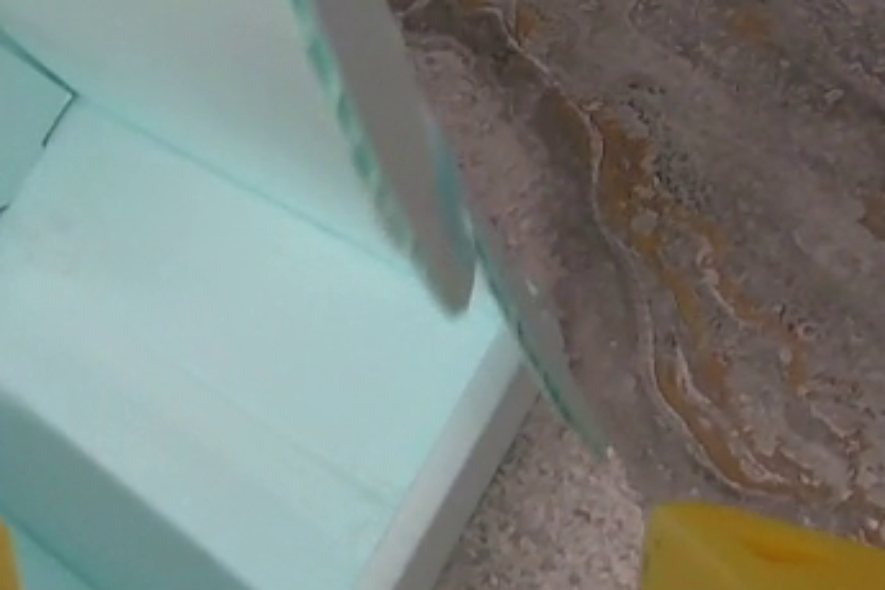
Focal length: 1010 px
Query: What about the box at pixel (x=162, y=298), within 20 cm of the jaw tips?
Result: yes
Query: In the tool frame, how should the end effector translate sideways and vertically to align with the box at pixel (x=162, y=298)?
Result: 3.8 cm to the left and 5.9 cm down
